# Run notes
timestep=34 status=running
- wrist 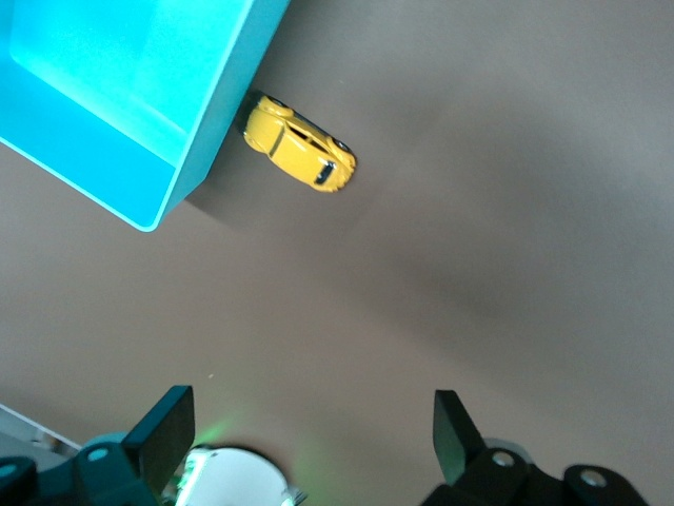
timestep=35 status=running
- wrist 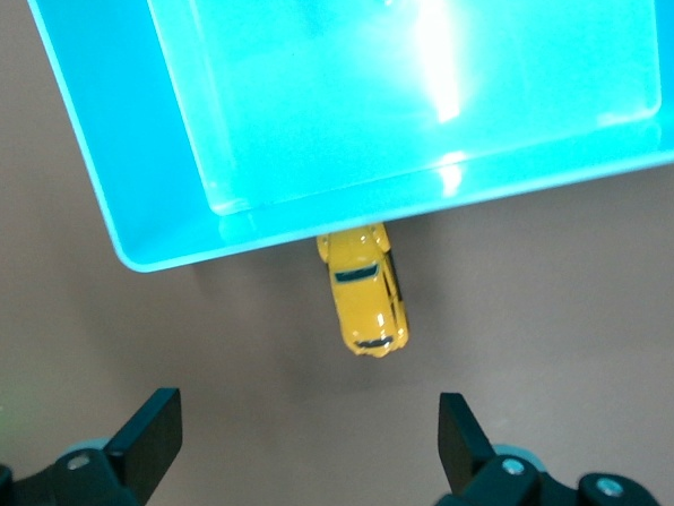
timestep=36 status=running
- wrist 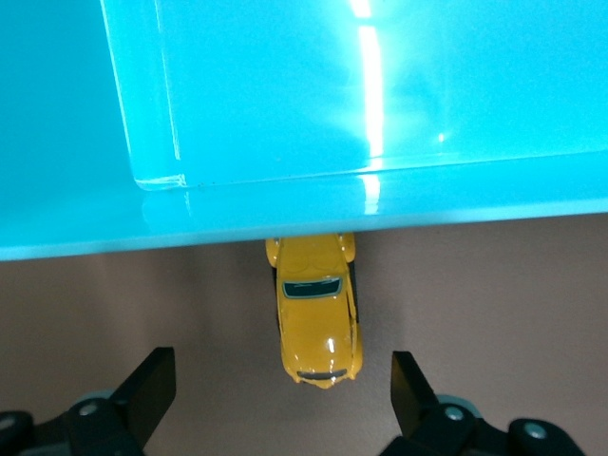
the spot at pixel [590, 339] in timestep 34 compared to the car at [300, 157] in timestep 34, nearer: The car at [300, 157] in timestep 34.
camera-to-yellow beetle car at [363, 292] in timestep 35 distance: 28.6 cm.
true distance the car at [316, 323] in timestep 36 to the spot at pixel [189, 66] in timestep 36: 15.4 cm.
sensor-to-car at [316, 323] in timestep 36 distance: 19.2 cm.
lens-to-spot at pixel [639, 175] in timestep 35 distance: 27.7 cm.
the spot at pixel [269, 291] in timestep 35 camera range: 33.2 cm.
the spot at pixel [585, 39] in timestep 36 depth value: 18.7 cm.
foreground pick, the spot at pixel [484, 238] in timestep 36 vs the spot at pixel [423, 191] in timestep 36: The spot at pixel [423, 191] in timestep 36.
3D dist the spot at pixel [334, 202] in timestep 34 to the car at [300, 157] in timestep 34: 6.8 cm.
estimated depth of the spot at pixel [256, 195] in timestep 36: 17.3 cm.
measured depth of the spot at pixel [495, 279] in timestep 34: 41.8 cm.
